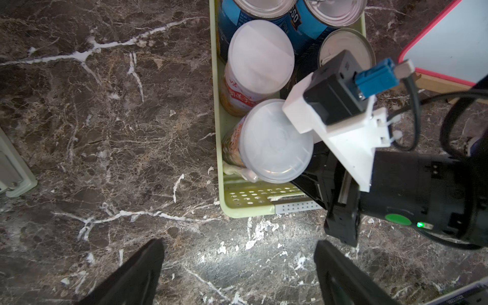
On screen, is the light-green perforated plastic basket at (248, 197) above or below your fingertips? The light-green perforated plastic basket at (248, 197) appears above the fingertips in the image.
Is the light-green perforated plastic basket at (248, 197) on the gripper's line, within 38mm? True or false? False
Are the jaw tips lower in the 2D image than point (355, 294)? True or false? False.
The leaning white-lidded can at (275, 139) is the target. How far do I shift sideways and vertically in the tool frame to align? The alignment correction needed for the leaning white-lidded can at (275, 139) in the gripper's own frame is 3.0cm to the right and 3.4cm up.
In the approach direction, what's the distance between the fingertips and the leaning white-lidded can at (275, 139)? 6.7cm from the fingertips.
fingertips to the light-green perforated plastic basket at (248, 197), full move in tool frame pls Move the gripper 1.4cm to the right, 7.0cm down and 12.2cm forward.
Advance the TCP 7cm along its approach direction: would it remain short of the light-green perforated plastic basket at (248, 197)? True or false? True
